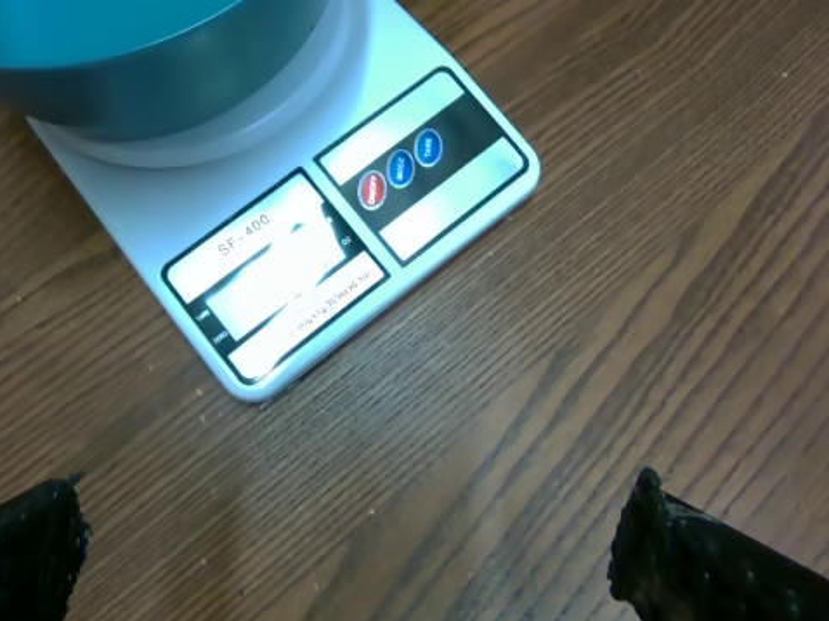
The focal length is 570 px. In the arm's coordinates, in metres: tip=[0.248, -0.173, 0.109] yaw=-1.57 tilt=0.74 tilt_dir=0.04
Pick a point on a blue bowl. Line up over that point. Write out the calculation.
Blue bowl: at (117, 68)
Going straight down, the gripper lands at: (367, 493)
Gap right in the picture ≈ -0.062 m
Gap up in the picture ≈ 0.106 m
Picture right, in the arm's axes = (cos(yaw), sin(yaw)) = (cos(-1.57), sin(-1.57)) = (0.001, -1.000)
Picture up, in the arm's axes = (-sin(yaw), cos(yaw)) = (1.000, 0.001)
Move = gap right · picture right + gap up · picture up = -0.062 · (0.001, -1.000) + 0.106 · (1.000, 0.001) = (0.106, 0.062) m
Goal = tip + move = (0.248, -0.173) + (0.106, 0.062) = (0.354, -0.111) m
Distance to move = √(0.106² + 0.062²) = 0.123 m
Already lined up (within 0.02 m)? 0.123 ≥ 0.02, so no
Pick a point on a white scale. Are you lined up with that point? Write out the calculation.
White scale: at (285, 214)
Going straight down, the gripper lands at: (367, 493)
Gap right in the picture ≈ -0.031 m
Gap up in the picture ≈ 0.102 m
Picture right, in the arm's axes = (cos(yaw), sin(yaw)) = (cos(-1.57), sin(-1.57)) = (0.001, -1.000)
Picture up, in the arm's axes = (-sin(yaw), cos(yaw)) = (1.000, 0.001)
Move = gap right · picture right + gap up · picture up = -0.031 · (0.001, -1.000) + 0.102 · (1.000, 0.001) = (0.102, 0.031) m
Goal = tip + move = (0.248, -0.173) + (0.102, 0.031) = (0.350, -0.142) m
Distance to move = √(0.102² + 0.031²) = 0.107 m
Lined up (within 0.02 m)? 0.107 ≥ 0.02, so no
